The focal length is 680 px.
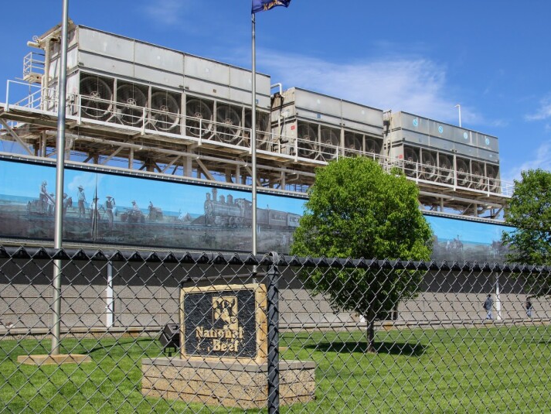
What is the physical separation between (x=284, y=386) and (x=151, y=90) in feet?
75.5

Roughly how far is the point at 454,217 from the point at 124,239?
1747 centimetres

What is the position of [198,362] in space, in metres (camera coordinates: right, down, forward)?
(-0.89, 1.81, 7.93)

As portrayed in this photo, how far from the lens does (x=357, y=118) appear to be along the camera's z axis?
37.8 meters

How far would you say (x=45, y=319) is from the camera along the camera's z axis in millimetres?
19400

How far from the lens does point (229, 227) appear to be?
26.8 m

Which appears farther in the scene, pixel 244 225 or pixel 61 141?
pixel 244 225

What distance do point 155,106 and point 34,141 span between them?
551cm

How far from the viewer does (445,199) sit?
42643 millimetres

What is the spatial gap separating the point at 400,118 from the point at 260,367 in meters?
33.3

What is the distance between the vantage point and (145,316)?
77.9 feet

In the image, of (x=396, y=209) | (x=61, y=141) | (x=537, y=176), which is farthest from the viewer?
(x=537, y=176)

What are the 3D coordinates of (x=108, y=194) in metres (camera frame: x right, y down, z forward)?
(-5.82, -0.43, 23.88)

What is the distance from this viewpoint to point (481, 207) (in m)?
46.1

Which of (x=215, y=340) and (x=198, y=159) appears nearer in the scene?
(x=215, y=340)

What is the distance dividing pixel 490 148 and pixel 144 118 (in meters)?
26.0

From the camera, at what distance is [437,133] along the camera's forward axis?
41.6 meters

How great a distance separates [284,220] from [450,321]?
78.2 feet

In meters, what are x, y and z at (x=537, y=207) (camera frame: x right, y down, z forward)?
(9.29, 0.00, 23.83)

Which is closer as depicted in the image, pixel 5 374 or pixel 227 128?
pixel 5 374

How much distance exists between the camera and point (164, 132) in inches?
1169

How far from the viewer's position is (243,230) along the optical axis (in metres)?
27.1

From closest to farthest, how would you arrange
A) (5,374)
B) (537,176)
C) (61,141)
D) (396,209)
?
1. (5,374)
2. (61,141)
3. (396,209)
4. (537,176)
